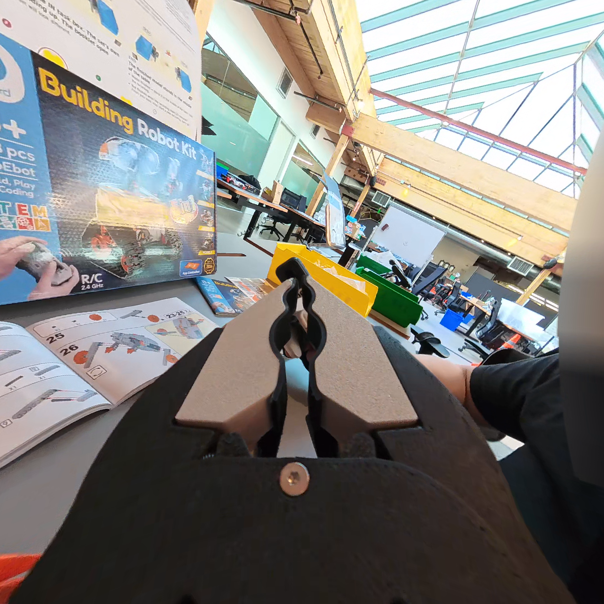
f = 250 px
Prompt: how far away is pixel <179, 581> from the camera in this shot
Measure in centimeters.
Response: 3.9 cm

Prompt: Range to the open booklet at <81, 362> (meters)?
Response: 0.233 m

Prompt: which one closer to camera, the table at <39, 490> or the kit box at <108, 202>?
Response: the table

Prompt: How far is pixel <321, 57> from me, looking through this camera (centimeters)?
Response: 446.9 cm

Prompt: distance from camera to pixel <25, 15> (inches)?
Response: 10.6 in

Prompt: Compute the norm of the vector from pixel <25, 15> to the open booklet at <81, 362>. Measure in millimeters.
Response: 372 mm

